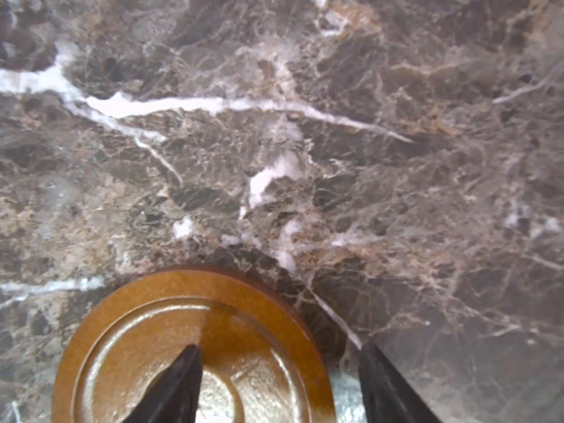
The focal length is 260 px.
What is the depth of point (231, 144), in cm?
10.6
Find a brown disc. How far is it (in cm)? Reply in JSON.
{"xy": [267, 396], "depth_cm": 9.9}
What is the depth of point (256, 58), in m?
0.105
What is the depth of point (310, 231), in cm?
10.5
